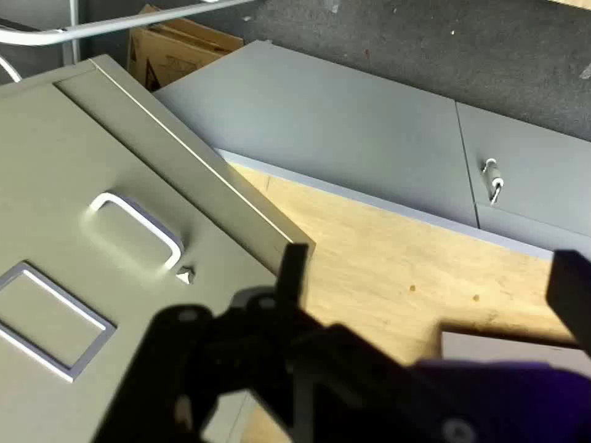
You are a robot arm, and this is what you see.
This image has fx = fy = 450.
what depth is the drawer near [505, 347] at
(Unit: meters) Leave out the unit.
0.637
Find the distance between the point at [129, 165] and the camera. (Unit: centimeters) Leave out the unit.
53.4
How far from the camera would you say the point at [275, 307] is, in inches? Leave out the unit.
4.5
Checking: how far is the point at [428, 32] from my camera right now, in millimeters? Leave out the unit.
1385
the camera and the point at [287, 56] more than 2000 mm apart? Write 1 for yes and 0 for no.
0
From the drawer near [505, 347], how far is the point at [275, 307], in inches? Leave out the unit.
24.8
